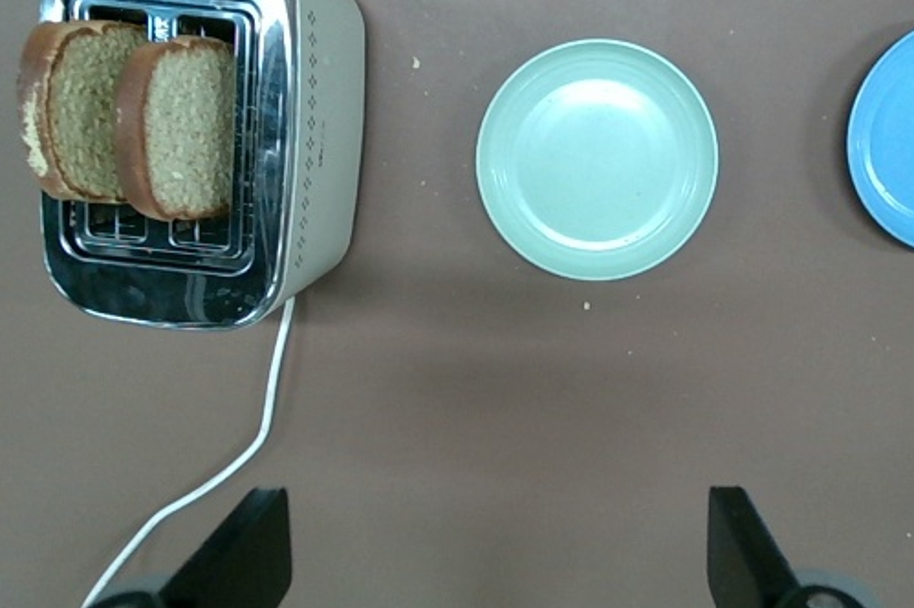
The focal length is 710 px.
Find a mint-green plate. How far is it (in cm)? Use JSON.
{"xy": [596, 151], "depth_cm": 60.3}
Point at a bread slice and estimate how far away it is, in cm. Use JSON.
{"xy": [176, 88], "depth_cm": 39.9}
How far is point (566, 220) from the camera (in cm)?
61.2
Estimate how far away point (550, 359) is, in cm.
64.2
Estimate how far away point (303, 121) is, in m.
0.448
